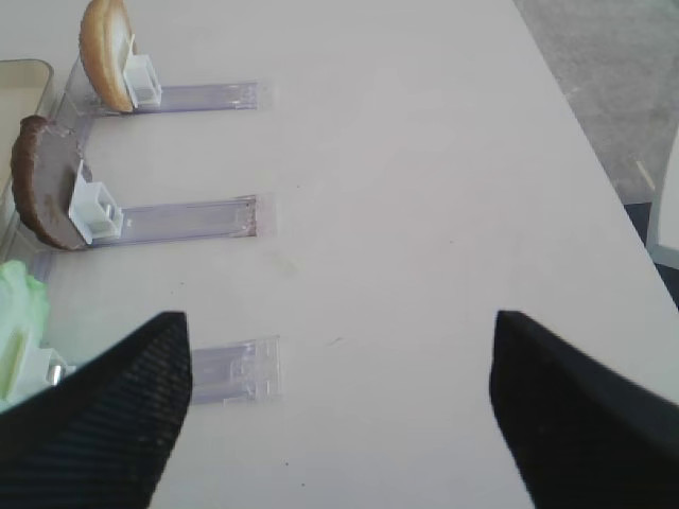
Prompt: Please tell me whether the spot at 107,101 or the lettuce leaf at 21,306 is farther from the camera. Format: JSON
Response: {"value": "spot at 107,101"}

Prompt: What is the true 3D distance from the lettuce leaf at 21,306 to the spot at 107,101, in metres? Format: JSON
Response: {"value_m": 0.210}

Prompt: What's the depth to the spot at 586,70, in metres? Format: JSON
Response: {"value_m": 1.700}

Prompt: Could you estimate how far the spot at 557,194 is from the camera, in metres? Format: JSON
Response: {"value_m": 0.421}

